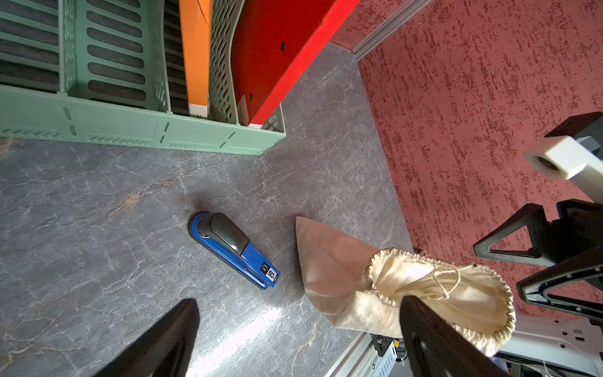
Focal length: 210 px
farther from camera (the spot at pixel column 316, row 175 vs the spot at pixel column 190, row 274) ... The spot at pixel column 316, row 175
the spot at pixel column 436, row 357 depth ... 3 in
less depth (the spot at pixel column 293, row 280 vs the spot at pixel column 451, row 28) ... The spot at pixel column 293, row 280
depth of the spot at pixel column 481, row 48 ... 23 in
the spot at pixel column 436, row 248 depth ... 29 in
